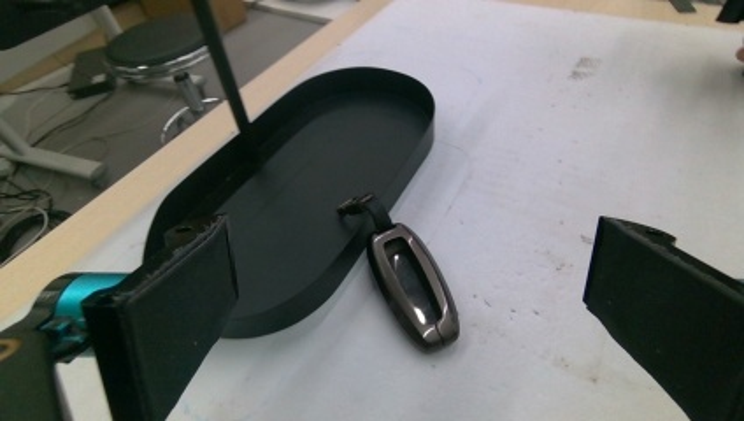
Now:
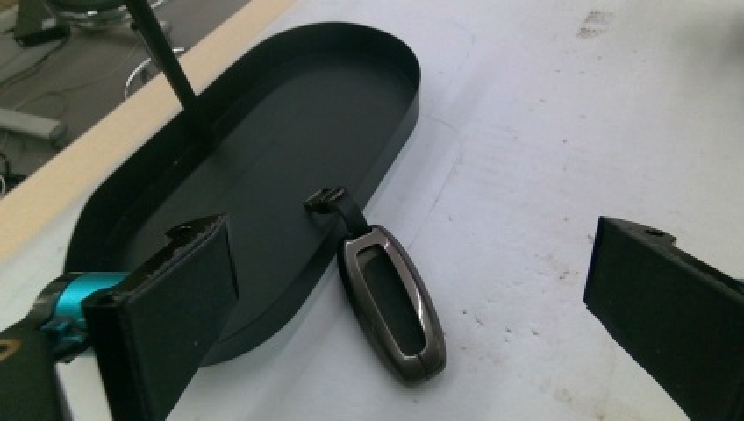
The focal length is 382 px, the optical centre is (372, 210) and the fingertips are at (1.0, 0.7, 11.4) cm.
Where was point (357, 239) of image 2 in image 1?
[383, 233]
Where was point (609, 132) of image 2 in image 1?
[598, 153]
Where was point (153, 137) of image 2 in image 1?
[212, 156]
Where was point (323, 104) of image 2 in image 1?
[352, 132]
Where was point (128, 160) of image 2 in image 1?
[193, 174]
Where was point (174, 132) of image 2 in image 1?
[229, 152]
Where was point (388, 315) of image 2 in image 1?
[410, 295]
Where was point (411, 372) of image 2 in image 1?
[430, 341]
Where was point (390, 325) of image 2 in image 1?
[413, 303]
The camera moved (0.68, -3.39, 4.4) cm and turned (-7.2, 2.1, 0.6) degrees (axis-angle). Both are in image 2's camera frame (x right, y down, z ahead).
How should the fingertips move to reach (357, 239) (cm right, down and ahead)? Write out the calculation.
Same point in image 1: (383, 233)
Lens distortion: small
Without the rotation = (383, 233) rotated by (7.2, -2.1, -0.6) degrees = (369, 185)
Disparity in y = 185 - 239 = -54 px
Pixels from centre = 185 - 210 = -25 px
Depth = (focal length × move down - pixels from centre × move ahead) / disparity = (382 × (-3.39) - (-25) × 4.4) / (-54) = (-1294.98 - (-110)) / (-54) = -1184.98 / (-54) = 21.9 cm
Right of the camera = (x - centre x) × depth / focal length = (357 - 372) × 21.9 / 382 = -0.9 cm
Down from the camera = (y - centre y) × depth / focal length = (239 - 210) × 21.9 / 382 = 1.7 cm
From the fingertips = (right, down, depth) - fingertips = (-0.9, 1.7, 21.9) - (1.0, 0.7, 11.4) = (-1.9, 1.0, 10.5) cm
If I closed now, would that point be between the fingertips? no
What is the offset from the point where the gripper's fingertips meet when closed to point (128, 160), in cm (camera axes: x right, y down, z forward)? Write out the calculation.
Same point in image 1: (193, 174)
Lens distortion: small
Without the rotation = (193, 174) rotated by (7.2, -2.1, -0.6) degrees = (171, 126)
Disparity in x = 171 - 128 = 43 px
Pixels from centre = 171 - 372 = -201 px
Depth = (focal length × move right - pixels from centre × move ahead) / disparity = (382 × 0.68 - (-201) × 4.4) / 43 = (259.76 - (-884.4)) / 43 = 1144.16 / 43 = 26.6 cm
Right of the camera = (x - centre x) × depth / focal length = (128 - 372) × 26.6 / 382 = -17.0 cm
Down from the camera = (y - centre y) × depth / focal length = (160 - 210) × 26.6 / 382 = -3.5 cm
From the fingertips = (right, down, depth) - fingertips = (-17.0, -3.5, 26.6) - (1.0, 0.7, 11.4) = (-18.0, -4.2, 15.2) cm
If I closed now, would that point be between the fingertips? no
